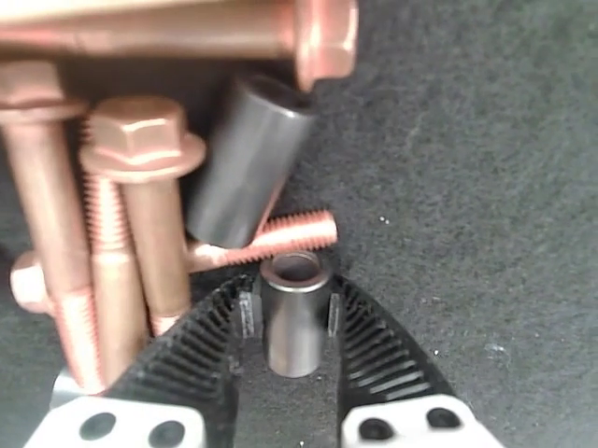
1. is the spot at pixel 280,197 behind the spot at pixel 538,357 depth-wise
Answer yes or no.
No.
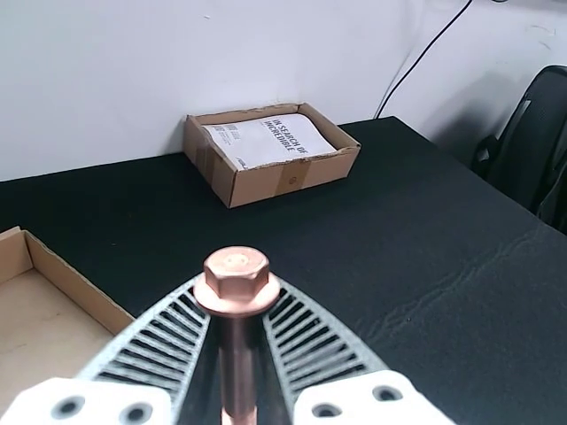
2. is the spot at pixel 219,44 behind the copper bolt seen at 236,277 depth-wise
Answer yes or no.
Yes.
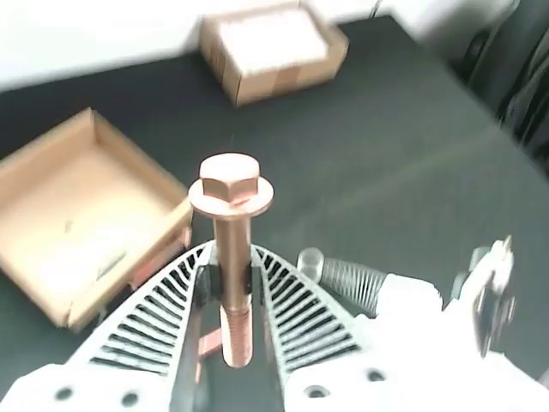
3. is the copper bolt seen at 230,193 behind the spot at pixel 519,233 depth-wise
Answer yes or no.
No.
